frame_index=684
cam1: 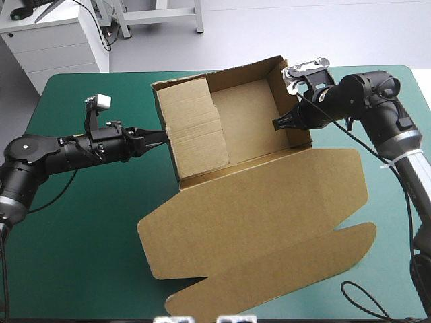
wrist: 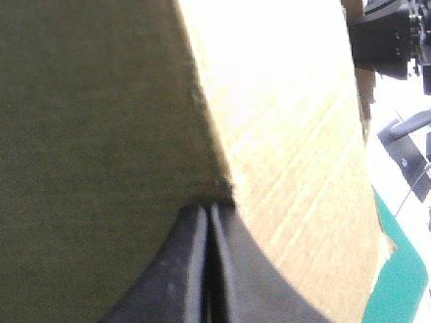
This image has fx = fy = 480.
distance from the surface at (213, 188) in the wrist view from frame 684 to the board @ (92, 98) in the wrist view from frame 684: 36 mm
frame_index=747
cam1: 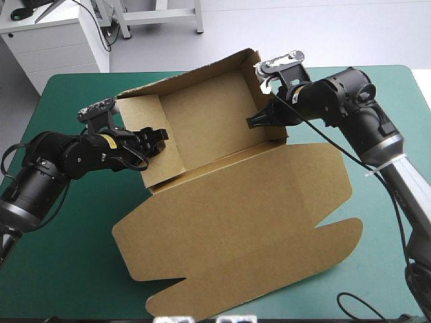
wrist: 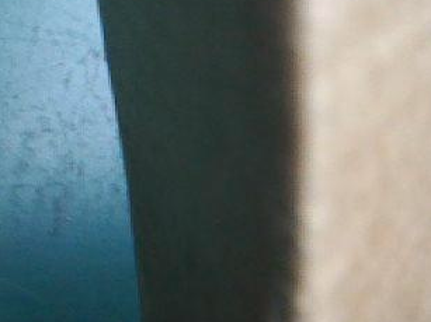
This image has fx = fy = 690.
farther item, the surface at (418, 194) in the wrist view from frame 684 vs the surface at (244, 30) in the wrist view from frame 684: the surface at (418, 194) in the wrist view from frame 684
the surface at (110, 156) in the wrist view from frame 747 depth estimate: 341 mm
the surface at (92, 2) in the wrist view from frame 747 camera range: 357 mm
